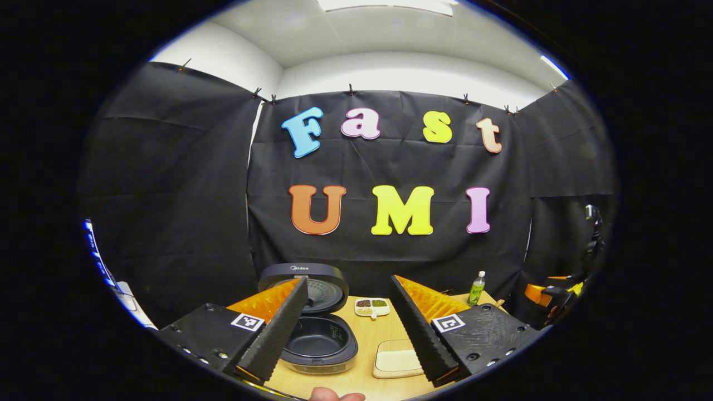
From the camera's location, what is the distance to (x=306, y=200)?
933mm

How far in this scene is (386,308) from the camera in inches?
23.96

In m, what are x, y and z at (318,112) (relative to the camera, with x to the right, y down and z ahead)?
(-0.224, -0.620, 0.931)

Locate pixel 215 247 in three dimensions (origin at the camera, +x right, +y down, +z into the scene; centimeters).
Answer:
(-71.1, 25.3, 67.4)

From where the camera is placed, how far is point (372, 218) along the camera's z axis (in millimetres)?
898

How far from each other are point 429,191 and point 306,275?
0.771 m

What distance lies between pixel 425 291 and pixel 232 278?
104.1 centimetres

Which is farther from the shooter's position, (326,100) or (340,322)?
(326,100)

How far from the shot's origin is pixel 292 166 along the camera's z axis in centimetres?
95.2

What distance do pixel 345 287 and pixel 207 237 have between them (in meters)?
0.752

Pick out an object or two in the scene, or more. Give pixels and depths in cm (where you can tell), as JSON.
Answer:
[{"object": "wooden table", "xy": [365, 334], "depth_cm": 44.8}, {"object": "rice cooker", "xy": [318, 340]}, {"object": "green bottle", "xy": [476, 288], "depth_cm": 53.0}, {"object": "pale flat block", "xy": [396, 358]}]

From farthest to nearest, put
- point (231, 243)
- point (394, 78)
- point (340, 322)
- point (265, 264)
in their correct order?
point (394, 78) > point (265, 264) > point (231, 243) > point (340, 322)

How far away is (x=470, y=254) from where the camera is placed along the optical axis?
79.9 cm

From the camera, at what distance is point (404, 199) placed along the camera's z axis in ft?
2.904

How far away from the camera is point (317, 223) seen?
0.919 meters

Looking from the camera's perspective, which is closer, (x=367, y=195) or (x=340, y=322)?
(x=340, y=322)

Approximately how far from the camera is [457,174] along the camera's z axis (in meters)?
0.847

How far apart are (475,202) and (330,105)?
1.067 meters
